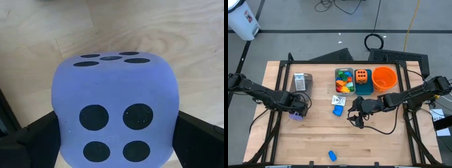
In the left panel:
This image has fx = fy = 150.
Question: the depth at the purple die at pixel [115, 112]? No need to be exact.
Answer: around 79 millimeters

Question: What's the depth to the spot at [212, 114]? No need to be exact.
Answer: around 176 millimeters

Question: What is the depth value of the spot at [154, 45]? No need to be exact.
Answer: around 145 millimeters

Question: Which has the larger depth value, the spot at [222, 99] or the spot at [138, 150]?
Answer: the spot at [222, 99]

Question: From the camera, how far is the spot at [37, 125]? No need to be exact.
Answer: around 73 millimeters

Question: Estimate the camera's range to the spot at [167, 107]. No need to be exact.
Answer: around 81 millimeters

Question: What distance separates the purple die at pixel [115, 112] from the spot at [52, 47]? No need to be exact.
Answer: around 101 millimeters

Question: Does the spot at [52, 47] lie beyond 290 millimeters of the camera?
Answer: no

